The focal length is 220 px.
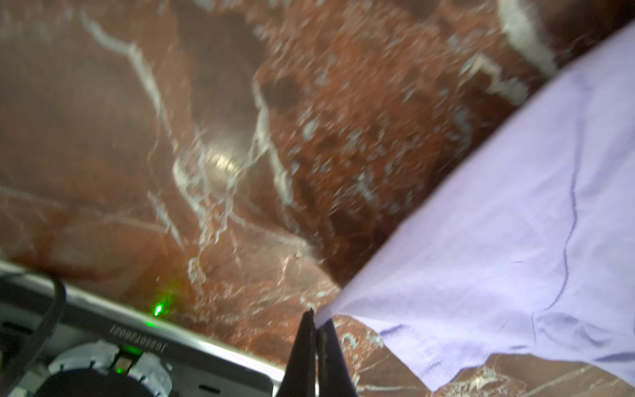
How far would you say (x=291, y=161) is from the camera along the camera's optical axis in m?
0.108

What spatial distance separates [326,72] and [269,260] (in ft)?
0.315

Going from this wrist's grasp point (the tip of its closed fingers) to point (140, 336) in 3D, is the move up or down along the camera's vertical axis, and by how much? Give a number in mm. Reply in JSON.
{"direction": "down", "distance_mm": 30}

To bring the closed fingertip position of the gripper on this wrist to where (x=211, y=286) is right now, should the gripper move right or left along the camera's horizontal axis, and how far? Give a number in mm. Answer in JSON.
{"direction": "left", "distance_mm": 62}

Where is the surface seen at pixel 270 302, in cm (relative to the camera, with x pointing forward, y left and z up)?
(14.1, 2.9, -6.2)

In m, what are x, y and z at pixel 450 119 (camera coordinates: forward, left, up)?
(0.105, -0.063, 0.035)

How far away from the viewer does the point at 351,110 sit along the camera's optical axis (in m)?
0.100

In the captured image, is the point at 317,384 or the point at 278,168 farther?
the point at 278,168

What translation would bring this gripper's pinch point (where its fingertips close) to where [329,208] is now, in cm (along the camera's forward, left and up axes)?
(2.4, -0.8, 4.6)

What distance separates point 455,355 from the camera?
0.557 ft

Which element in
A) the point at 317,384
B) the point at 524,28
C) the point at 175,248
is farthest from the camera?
the point at 175,248

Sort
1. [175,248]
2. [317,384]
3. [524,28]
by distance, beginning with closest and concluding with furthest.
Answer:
[317,384]
[524,28]
[175,248]

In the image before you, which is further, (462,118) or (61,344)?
(61,344)

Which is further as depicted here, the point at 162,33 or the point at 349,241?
the point at 349,241

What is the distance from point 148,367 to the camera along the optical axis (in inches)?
5.32

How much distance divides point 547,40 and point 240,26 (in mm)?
128

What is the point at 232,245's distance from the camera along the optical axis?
12.3 cm

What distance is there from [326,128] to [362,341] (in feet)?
0.468

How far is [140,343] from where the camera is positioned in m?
0.137

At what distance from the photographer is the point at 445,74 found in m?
0.097

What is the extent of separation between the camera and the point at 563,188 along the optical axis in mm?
117

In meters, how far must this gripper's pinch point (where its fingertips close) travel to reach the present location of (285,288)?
0.047

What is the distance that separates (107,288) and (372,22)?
7.43 inches

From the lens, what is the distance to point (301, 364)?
6.6cm

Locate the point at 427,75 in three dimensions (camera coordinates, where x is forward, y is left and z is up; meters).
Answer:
(0.097, -0.048, 0.050)

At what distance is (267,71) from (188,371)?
18.4 cm
